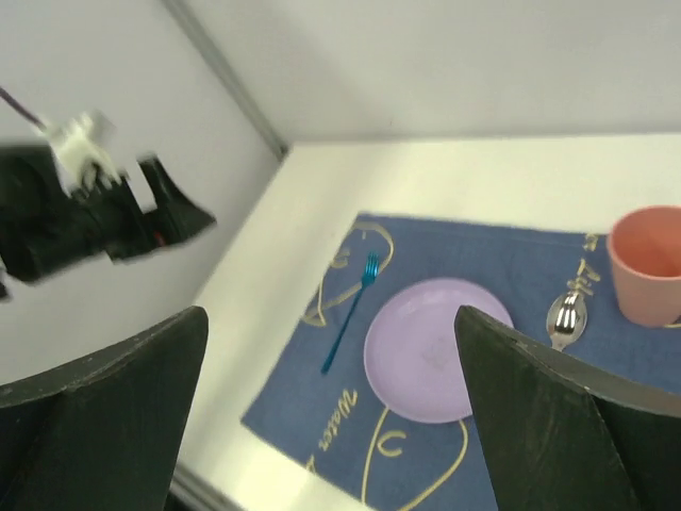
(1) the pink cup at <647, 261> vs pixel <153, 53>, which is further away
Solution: pixel <153, 53>
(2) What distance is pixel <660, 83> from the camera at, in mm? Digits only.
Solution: 549
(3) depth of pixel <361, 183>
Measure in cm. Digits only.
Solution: 83.3
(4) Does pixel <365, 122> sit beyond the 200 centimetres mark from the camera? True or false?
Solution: false
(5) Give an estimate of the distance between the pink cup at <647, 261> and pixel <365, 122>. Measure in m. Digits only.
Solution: 0.575
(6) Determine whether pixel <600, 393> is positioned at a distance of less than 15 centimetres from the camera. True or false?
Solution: true
